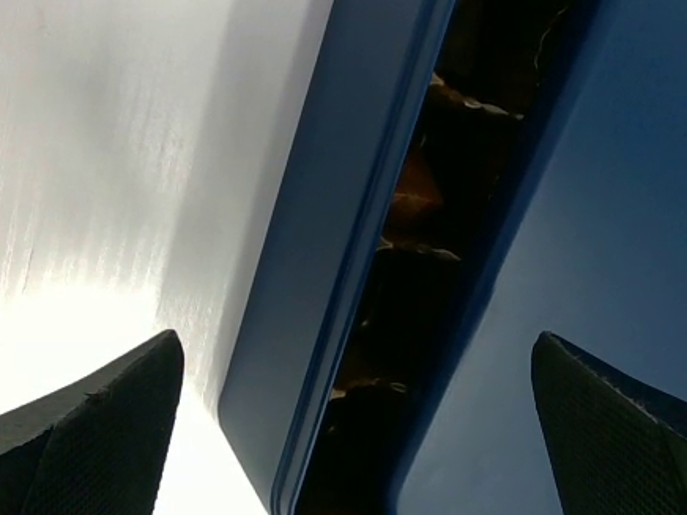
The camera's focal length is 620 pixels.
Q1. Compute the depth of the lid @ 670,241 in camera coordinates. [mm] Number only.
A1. 170

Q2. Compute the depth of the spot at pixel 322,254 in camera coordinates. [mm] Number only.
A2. 161

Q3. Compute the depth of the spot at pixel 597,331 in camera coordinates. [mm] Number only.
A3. 172

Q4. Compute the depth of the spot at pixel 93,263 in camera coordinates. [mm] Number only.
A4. 178

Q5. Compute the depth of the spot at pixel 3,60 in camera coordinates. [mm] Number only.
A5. 156

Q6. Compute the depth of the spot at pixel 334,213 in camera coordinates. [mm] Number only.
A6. 159

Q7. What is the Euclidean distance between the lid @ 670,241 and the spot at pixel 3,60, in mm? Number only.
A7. 182

